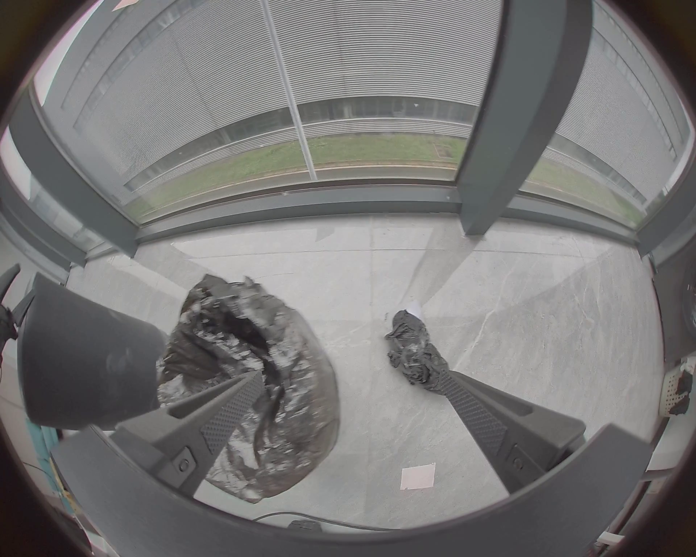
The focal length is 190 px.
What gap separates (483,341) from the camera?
34.7cm

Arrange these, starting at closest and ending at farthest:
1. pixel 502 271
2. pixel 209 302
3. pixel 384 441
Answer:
pixel 209 302
pixel 384 441
pixel 502 271

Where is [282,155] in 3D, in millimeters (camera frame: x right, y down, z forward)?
(-198, -374, 488)

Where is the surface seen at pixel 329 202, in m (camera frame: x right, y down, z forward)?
(-0.049, -0.207, 0.487)

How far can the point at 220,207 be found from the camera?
1.798 ft

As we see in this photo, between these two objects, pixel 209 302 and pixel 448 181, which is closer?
pixel 209 302

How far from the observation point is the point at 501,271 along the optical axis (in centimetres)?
40.8

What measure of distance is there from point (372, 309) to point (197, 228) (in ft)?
2.251

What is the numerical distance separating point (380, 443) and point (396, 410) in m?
0.074

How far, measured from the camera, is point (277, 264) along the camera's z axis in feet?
1.596

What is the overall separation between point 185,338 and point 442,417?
453mm

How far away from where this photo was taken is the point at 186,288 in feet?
1.565

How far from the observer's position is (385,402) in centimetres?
32.7

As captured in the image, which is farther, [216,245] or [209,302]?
[216,245]

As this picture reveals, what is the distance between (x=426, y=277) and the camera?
1.415ft

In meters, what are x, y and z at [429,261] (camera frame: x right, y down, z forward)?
(0.204, -0.044, 0.448)

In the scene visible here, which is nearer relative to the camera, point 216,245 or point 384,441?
point 384,441

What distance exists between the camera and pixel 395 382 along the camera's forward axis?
342mm

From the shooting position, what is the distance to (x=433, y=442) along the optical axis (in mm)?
275

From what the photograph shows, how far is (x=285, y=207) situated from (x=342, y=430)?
566 millimetres

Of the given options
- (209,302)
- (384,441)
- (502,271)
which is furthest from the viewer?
(502,271)

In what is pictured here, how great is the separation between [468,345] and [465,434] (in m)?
0.190

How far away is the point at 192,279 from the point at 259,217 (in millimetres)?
293
